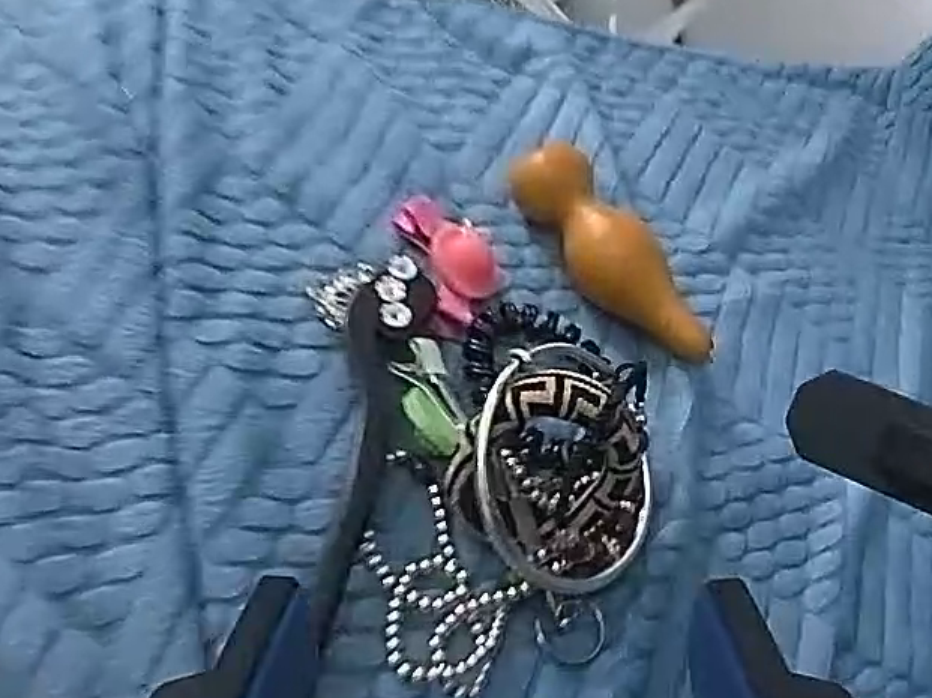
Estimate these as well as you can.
If the aim is to nudge the pink charm so it ends up nearer the orange gourd-shaped pendant, should the gripper contact the pink charm on its right or left side from the camera's perspective?
1. right 2. left
Answer: 2
Seen from the camera, which direction should I sweep my arm to get from the pink charm over to the orange gourd-shaped pendant: right or left?
1. right 2. left
Answer: 1
